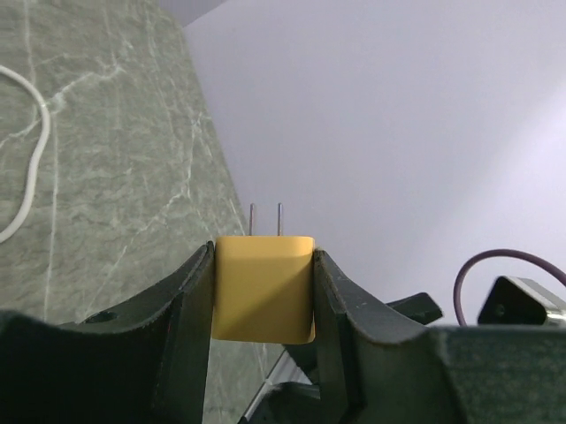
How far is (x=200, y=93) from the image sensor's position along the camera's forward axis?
2.311ft

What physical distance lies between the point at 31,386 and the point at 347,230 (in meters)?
0.65

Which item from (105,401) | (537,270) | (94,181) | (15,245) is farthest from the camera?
(537,270)

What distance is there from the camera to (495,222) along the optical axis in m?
0.60

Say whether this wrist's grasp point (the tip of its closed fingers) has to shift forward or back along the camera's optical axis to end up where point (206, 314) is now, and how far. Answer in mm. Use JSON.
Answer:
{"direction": "back", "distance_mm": 29}

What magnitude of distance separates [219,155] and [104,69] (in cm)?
27.9

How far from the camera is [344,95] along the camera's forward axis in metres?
0.66

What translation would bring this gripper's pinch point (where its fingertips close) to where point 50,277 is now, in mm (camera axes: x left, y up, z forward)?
(188, -36, 139)

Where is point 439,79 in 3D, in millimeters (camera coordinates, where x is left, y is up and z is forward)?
(-280, 239, 607)

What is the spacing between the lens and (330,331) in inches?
3.86

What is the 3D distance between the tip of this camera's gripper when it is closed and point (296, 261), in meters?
0.02

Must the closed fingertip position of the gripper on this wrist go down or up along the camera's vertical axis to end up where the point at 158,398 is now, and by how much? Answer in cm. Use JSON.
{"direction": "down", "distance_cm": 2.3}

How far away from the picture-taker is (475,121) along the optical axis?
0.59 meters

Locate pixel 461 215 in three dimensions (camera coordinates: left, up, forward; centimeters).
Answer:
(-31.9, -0.3, 61.1)

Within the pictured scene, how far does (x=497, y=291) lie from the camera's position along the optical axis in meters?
0.21

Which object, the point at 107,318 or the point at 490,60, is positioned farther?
the point at 490,60

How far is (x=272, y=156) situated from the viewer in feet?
2.31

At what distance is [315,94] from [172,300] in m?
0.65

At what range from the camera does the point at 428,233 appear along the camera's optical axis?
2.064 ft

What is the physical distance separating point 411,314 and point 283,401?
0.12m

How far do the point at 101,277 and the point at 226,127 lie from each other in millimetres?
469

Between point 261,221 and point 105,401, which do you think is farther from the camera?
point 261,221

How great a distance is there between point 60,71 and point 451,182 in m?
0.60

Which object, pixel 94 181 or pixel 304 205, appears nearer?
pixel 94 181

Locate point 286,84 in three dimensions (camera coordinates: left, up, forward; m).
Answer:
(-0.009, 0.259, 0.688)

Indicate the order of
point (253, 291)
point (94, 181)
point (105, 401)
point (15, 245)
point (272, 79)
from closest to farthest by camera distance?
point (105, 401)
point (253, 291)
point (15, 245)
point (94, 181)
point (272, 79)

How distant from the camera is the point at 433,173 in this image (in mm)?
620
